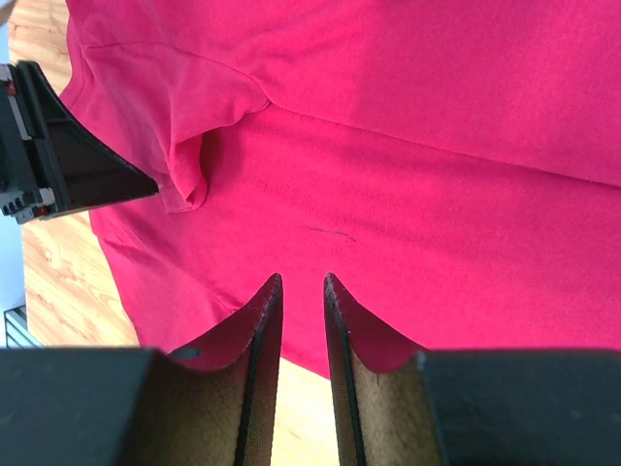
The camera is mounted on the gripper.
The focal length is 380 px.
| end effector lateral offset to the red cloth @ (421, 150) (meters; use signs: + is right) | 0.069 |
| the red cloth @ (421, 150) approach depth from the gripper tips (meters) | 0.097 |
